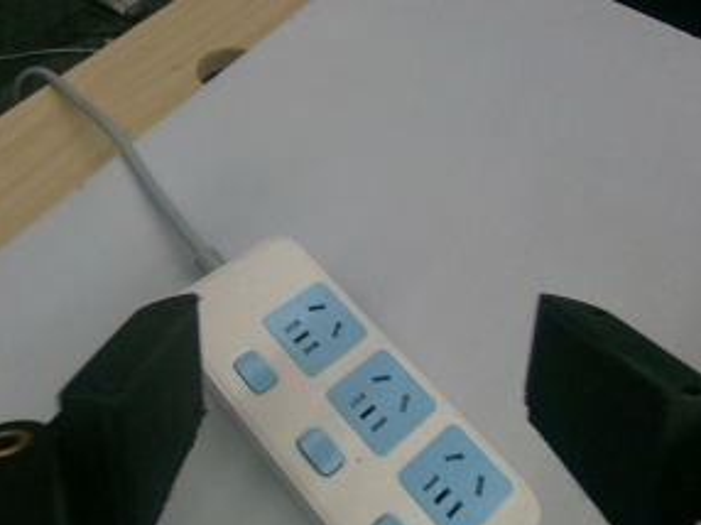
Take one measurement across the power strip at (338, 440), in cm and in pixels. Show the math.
Physical size: about 7.2 cm
Edges: (287, 489), (417, 368)
Apparent size = sqrt((417 - 287)^2 + (489 - 368)^2) = 178 px
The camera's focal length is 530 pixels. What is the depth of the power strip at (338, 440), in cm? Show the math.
Depth = focal length * physical size / apparent size = 530 * 7.2 / 178 = 21.4 cm
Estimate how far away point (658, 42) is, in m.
0.402
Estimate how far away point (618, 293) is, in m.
0.290
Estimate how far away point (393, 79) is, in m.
0.354
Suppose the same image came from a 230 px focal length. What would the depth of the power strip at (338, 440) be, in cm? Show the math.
Depth = focal length * physical size / apparent size = 230 * 7.2 / 178 = 9.3 cm
